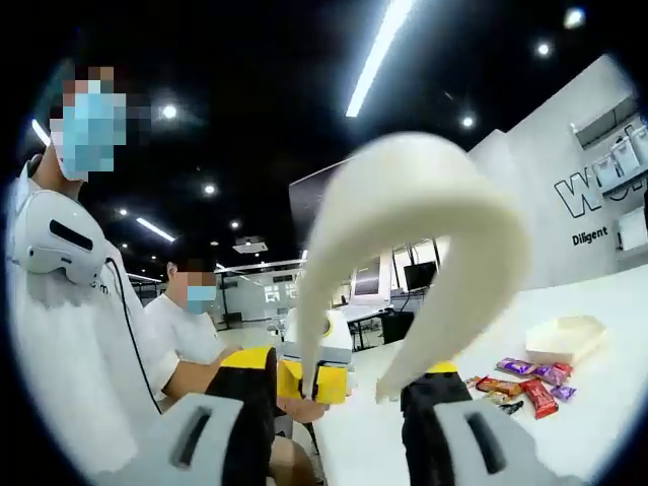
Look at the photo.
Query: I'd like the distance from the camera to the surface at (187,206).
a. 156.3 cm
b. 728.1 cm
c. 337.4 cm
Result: c.
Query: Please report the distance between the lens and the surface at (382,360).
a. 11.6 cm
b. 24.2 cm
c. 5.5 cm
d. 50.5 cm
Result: d.
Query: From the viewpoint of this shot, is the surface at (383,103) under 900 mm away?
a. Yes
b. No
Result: b.
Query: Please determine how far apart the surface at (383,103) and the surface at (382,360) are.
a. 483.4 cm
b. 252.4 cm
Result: b.
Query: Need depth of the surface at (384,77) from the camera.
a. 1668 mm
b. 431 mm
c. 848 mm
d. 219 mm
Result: a.
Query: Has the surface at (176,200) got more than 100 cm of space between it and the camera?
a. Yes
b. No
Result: a.
